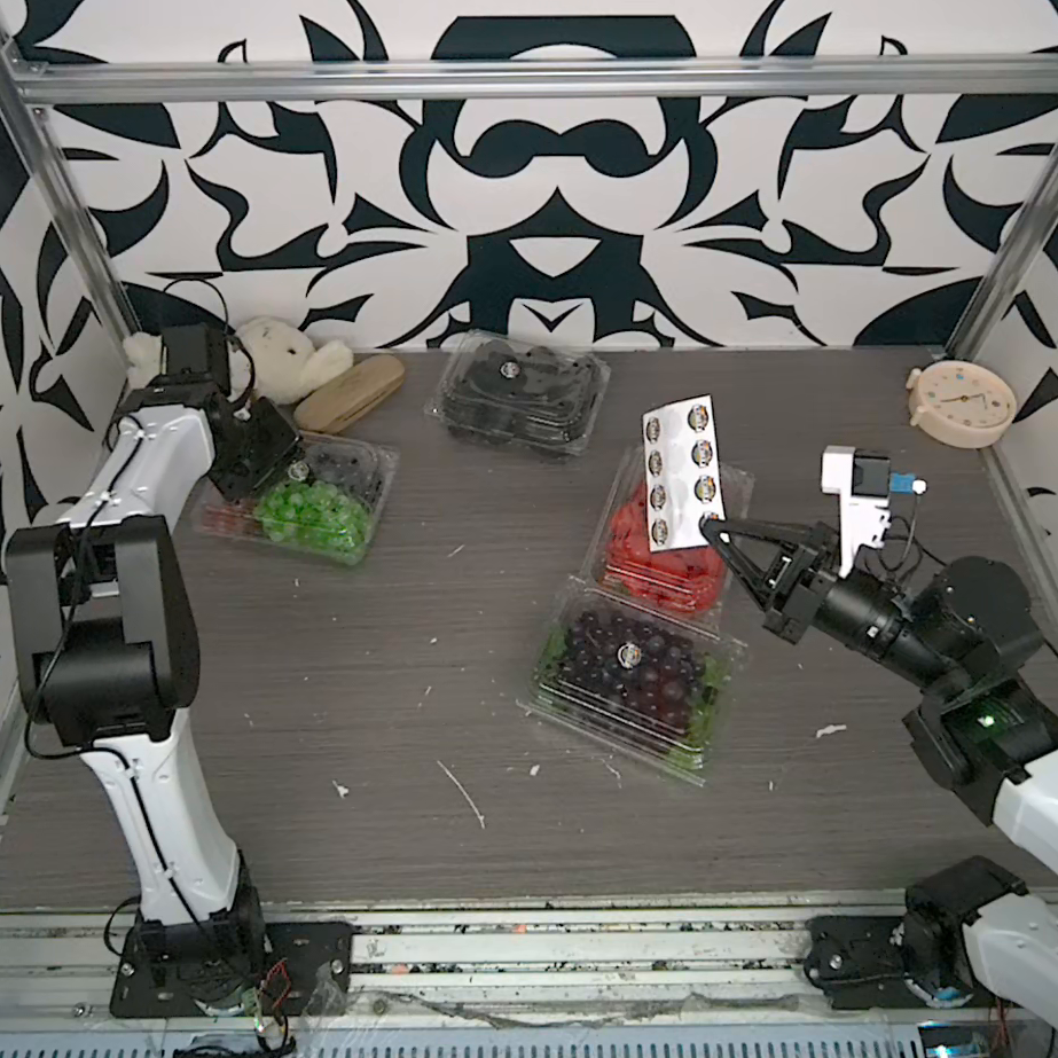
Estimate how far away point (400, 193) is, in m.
1.076
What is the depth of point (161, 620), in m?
0.528
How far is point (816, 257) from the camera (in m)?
1.153
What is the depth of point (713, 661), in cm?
90.1
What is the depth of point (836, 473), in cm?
62.9
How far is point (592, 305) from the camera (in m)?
1.218
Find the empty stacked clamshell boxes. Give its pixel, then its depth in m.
(499, 382), 1.090 m
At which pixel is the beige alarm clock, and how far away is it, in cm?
(953, 402), 114.0 cm
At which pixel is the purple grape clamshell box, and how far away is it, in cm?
(655, 688), 84.2 cm
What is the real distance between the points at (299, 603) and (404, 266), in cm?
46.1
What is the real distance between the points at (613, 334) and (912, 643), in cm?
72.0
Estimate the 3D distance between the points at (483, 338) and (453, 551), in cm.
28.5
